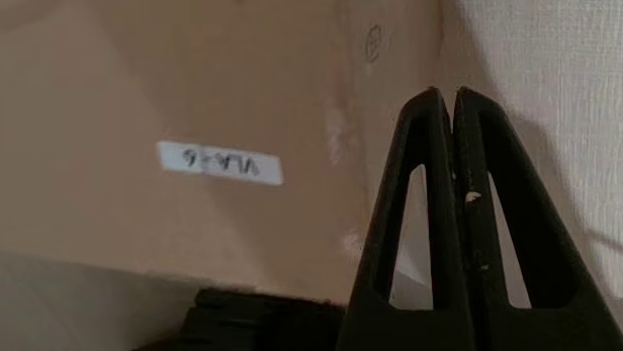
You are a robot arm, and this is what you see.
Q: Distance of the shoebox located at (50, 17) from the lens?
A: Approximately 18.5 cm.
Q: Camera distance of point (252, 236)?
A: 21.5 cm.
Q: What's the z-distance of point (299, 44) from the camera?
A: I'd estimate 16.4 cm.
